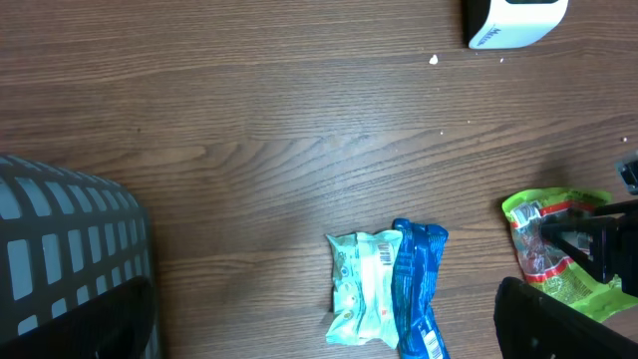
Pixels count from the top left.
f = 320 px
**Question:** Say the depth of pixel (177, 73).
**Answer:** About 36.3 centimetres

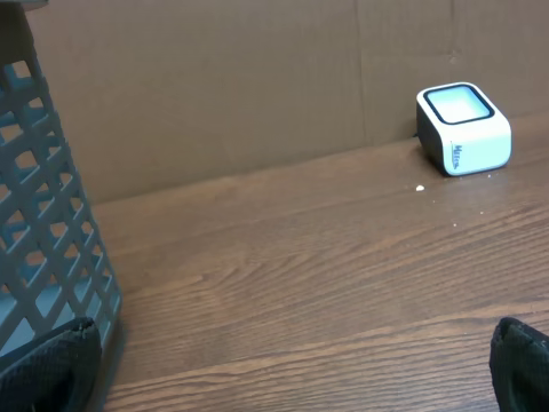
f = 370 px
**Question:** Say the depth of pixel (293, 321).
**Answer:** About 32.5 centimetres

